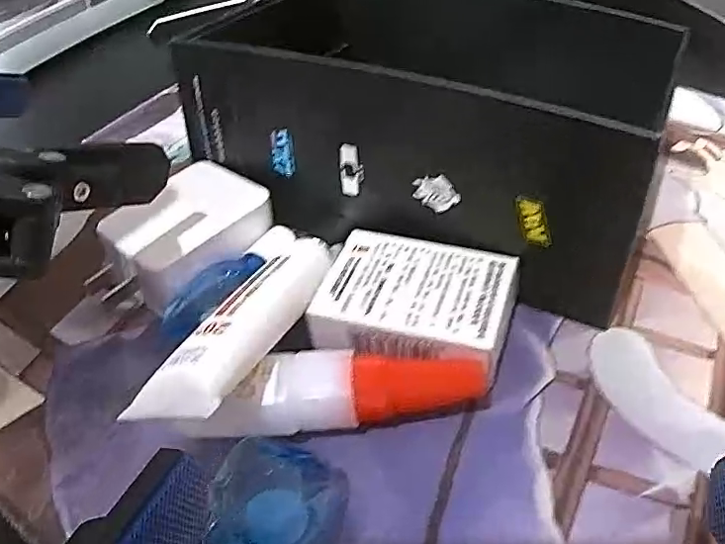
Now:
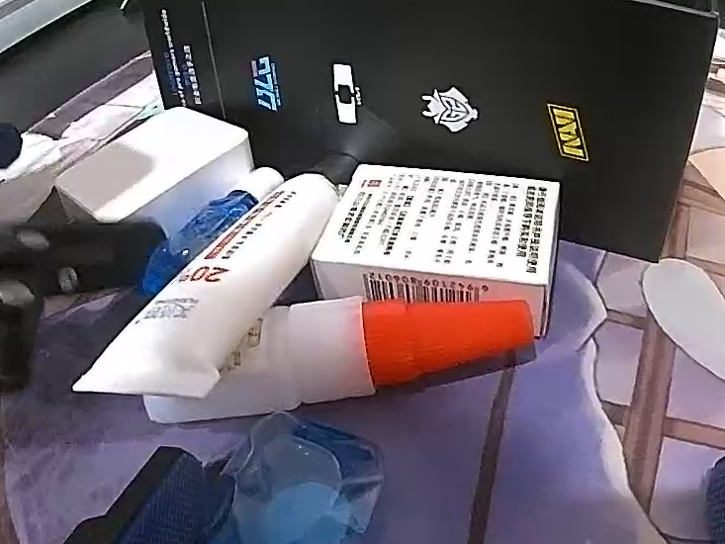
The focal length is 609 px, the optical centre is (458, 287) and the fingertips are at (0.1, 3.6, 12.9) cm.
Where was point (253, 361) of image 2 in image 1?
[263, 396]
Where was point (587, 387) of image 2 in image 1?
[529, 435]
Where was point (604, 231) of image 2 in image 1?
[561, 301]
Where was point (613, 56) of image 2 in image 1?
[575, 162]
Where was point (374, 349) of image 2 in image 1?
[359, 392]
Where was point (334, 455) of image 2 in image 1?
[297, 468]
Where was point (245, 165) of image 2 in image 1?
[264, 222]
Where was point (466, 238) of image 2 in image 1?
[432, 305]
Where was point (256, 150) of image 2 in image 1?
[275, 207]
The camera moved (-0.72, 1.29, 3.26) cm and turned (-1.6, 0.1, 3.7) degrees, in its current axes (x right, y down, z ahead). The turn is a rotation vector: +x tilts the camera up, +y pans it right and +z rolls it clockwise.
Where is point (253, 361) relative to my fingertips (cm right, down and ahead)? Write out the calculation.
In image 1: (263, 396)
Lens distortion: too large to triangulate
Estimated depth ≈ 11.9 cm
Right of the camera ≈ -4.2 cm
Down from the camera ≈ 1.5 cm
From the fingertips = (right, down, depth) - fingertips = (-4.2, 1.5, 11.9) - (0.1, 3.6, 12.9) = (-4.3, -2.1, -1.0) cm
Between the fingers? no
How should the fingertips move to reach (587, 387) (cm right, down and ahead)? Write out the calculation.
In image 1: (529, 435)
Lens distortion: small
Without the rotation = (529, 435) rotated by (1.6, -0.1, -3.7) degrees = (536, 412)
Shift in x = 536 - 587 = -51 px
Pixels from centre = 536 - 458 = 78 px
Depth = (focal length · move right - pixels from centre · move ahead) / shift = (609 · (-0.72) - 78 · 3.26) / (-51) = (-438.48 - 254.28) / (-51) = -692.76 / (-51) = 13.6 cm
Right of the camera = (x - centre x) · depth / focal length = (587 - 458) · 13.6 / 609 = 2.9 cm
Down from the camera = (y - centre y) · depth / focal length = (387 - 287) · 13.6 / 609 = 2.2 cm
From the fingertips = (right, down, depth) - fingertips = (2.9, 2.2, 13.6) - (0.1, 3.6, 12.9) = (2.8, -1.4, 0.7) cm
Between the fingers? maybe
